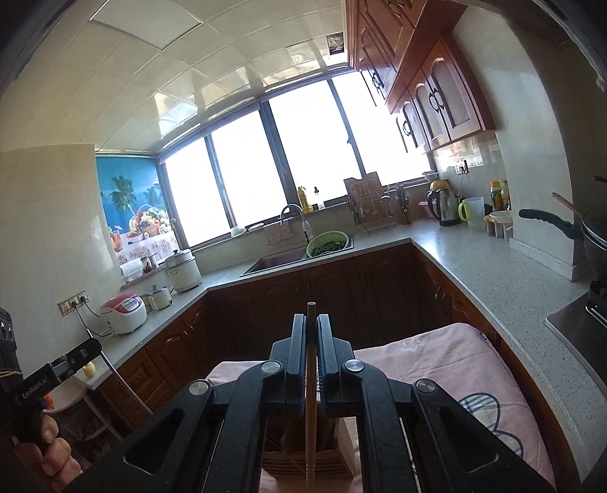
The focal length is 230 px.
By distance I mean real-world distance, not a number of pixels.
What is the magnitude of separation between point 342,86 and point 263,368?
7.081ft

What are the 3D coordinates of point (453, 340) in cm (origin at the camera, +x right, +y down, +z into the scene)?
(33.6, 18.5, 43.9)

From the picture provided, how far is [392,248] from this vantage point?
1229 mm

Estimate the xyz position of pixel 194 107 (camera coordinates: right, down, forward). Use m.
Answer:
(-0.984, -1.325, 1.533)

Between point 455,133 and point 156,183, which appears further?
point 156,183

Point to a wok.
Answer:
(595, 235)

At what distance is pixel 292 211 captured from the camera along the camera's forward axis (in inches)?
71.10

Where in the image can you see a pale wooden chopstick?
(312, 418)

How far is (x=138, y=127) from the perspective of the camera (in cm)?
130.9

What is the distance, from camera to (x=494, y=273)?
1.765 ft

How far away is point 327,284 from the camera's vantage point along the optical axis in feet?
4.403

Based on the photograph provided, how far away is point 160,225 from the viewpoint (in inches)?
76.35

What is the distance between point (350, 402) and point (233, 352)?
1768 millimetres

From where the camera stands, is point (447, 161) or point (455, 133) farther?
point (447, 161)

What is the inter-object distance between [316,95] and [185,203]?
1623 millimetres

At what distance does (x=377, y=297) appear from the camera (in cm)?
130.5

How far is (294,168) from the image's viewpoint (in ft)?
6.041

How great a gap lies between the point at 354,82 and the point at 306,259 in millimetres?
1573
